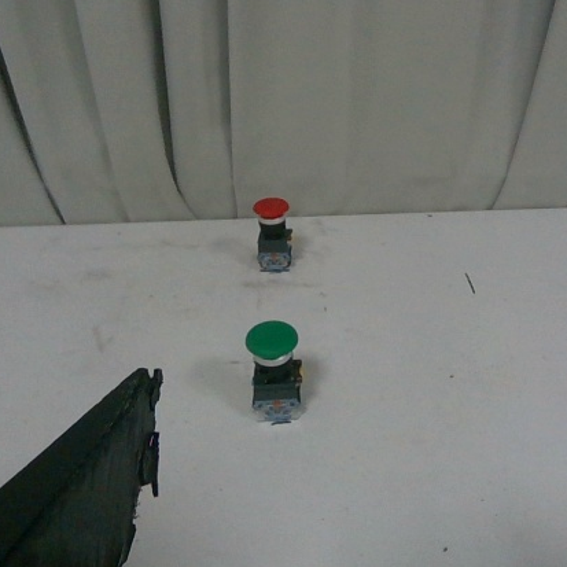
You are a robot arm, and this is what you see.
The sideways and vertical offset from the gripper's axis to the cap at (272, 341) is 0.04m to the left and 0.19m down.
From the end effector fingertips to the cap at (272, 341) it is 0.31m.
